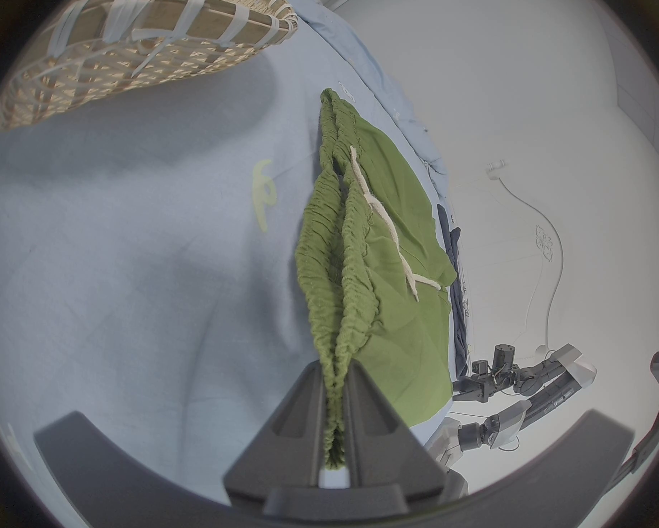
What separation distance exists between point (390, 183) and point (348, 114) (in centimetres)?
9.7

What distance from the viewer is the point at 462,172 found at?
1.203 metres

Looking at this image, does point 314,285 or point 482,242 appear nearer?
point 314,285

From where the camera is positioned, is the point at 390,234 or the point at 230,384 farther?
the point at 390,234

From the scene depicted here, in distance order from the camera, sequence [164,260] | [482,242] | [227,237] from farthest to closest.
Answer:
1. [482,242]
2. [227,237]
3. [164,260]

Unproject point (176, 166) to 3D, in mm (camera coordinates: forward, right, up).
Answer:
(76, -83, 53)

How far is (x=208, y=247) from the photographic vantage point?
8.5cm

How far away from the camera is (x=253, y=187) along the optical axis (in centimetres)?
11.1

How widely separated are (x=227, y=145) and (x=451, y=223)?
131.5 cm

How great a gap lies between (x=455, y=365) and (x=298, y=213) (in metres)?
0.712

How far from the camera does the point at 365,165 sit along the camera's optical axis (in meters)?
0.174

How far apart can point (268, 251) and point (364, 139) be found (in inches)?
6.84

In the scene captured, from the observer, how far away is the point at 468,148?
1208 millimetres

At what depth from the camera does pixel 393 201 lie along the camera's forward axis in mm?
211

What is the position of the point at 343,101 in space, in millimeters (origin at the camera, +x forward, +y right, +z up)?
(198, 17, 215)

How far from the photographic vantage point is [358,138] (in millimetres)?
179

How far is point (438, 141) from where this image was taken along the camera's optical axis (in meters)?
1.380

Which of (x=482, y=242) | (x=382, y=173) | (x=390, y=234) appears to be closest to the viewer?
(x=390, y=234)

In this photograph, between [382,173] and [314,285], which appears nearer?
[314,285]

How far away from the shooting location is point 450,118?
116.9 cm

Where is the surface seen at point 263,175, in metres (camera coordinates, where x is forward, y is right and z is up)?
(0.118, -0.046, 0.061)

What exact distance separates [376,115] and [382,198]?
37.7 centimetres

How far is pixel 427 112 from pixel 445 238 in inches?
53.25
